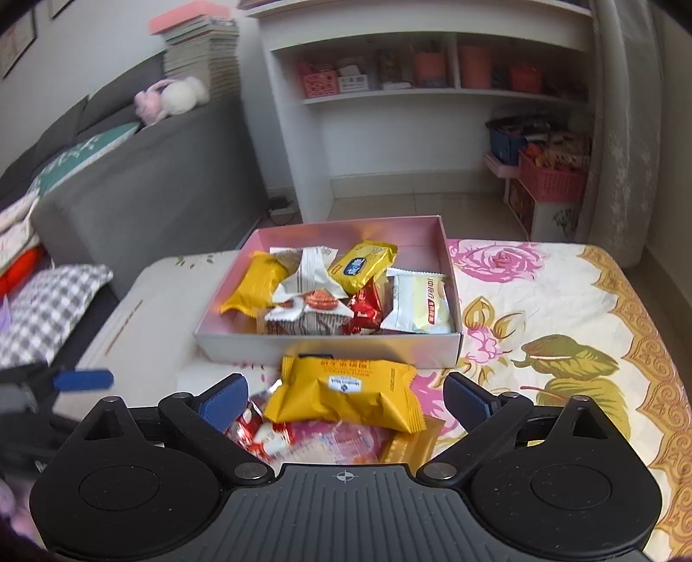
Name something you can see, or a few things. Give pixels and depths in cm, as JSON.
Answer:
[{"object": "yellow snack packet", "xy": [346, 396], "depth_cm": 22.6}]

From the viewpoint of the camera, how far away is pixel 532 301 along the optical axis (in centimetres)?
31.7

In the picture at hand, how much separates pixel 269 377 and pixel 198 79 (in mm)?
934

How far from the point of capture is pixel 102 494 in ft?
0.13

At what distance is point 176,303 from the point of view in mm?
409

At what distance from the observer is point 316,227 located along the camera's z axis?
41.7 centimetres

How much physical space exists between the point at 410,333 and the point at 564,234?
35.71 inches

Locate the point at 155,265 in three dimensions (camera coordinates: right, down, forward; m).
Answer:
(-0.343, -0.061, 0.508)

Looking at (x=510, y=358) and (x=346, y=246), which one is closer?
(x=510, y=358)

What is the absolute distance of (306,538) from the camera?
41 mm

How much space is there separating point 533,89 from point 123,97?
134.4 centimetres

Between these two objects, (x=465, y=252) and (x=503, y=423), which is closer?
(x=503, y=423)

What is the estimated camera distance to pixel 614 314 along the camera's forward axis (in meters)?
0.27

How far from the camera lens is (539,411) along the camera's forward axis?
79 mm

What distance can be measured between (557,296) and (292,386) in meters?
0.30

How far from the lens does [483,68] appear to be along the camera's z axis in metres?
0.73

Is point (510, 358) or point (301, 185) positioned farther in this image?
point (301, 185)

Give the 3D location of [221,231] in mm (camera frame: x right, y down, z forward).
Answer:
(-377, -204, 908)
